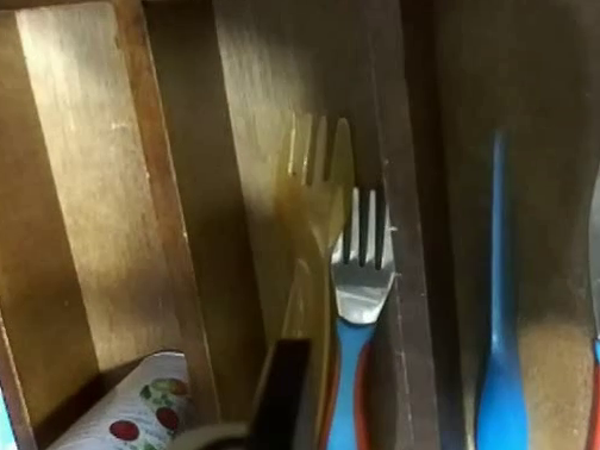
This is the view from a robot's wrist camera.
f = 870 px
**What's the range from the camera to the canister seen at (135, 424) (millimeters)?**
The camera is 291 millimeters from the canister seen at (135, 424).

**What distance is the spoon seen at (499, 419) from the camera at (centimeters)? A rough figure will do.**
26 centimeters from the camera.

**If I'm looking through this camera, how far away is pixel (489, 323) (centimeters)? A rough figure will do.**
Close to 26 centimeters.

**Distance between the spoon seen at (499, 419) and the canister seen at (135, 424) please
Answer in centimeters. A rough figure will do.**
It's about 12 centimeters.

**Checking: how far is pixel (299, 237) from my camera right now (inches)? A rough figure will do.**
Maybe 11 inches.

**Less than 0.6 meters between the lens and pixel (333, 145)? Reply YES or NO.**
YES

